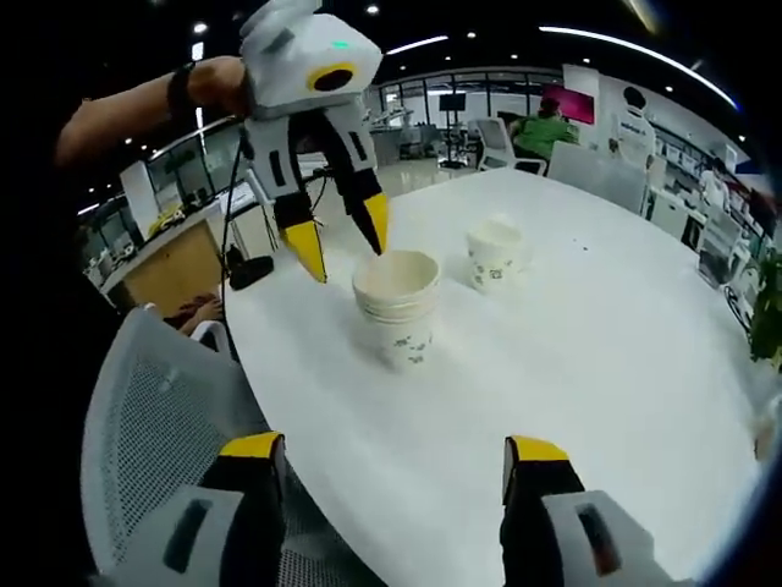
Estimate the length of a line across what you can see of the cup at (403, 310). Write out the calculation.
Physical size ~ 6.0 cm
Endpoints: (361, 310), (434, 310)
Apparent size = 434 - 361 = 73 px
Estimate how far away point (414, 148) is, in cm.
426.5
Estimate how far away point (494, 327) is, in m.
0.298
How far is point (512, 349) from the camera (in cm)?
26.9
